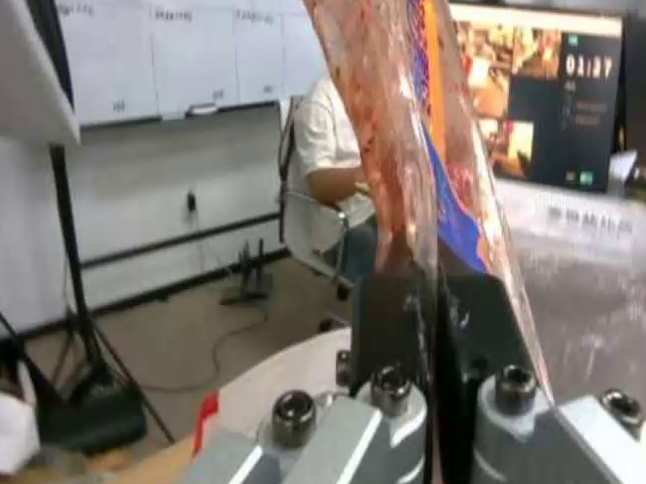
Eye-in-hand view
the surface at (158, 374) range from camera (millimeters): 2491
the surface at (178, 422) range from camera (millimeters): 2191
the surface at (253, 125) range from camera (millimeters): 3203
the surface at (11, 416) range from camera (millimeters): 1743
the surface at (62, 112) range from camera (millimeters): 1364
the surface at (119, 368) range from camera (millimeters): 2496
